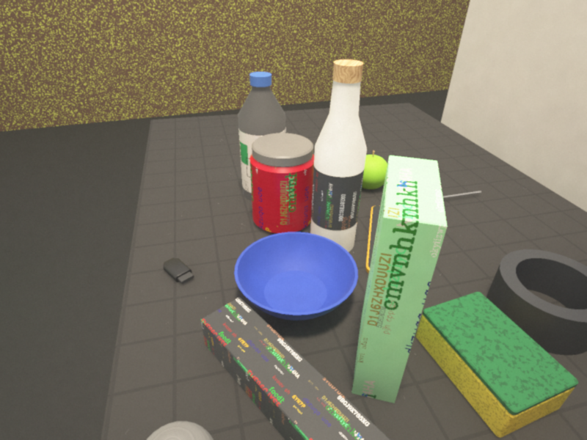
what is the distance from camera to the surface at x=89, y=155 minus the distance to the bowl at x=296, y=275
206.8 cm.
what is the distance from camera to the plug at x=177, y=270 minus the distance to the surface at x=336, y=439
18.3 cm.
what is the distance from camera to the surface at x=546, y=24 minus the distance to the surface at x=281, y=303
33.6 cm.
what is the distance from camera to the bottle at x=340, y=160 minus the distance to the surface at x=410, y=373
6.5 cm.
